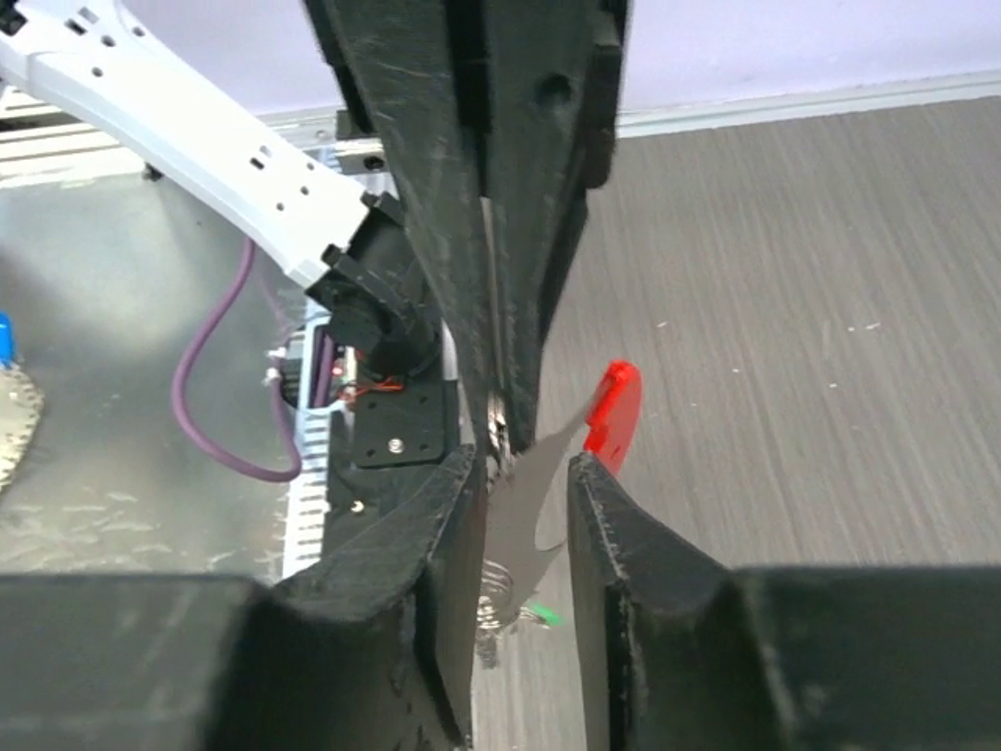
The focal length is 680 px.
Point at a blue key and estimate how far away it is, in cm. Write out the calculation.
Pixel: (0, 324)
Edges: (0, 312), (0, 366)
Size in the image = 366 - 312 = 54 px
Real size ≈ 4.7 cm
Depth = focal length * real size / size in the image = 680 * 4.7 / 54 = 59.2 cm
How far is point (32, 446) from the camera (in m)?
0.53
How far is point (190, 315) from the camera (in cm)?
58.5
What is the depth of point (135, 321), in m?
0.59
